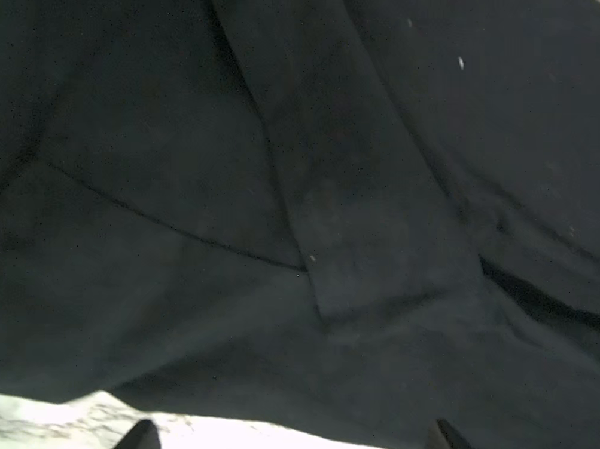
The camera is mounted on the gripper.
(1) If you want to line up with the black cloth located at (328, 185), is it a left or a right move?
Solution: Right.
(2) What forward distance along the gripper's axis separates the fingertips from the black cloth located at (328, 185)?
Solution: 3.3 in.
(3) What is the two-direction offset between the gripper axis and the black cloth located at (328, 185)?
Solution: 0.7 in right; 1.0 in up.
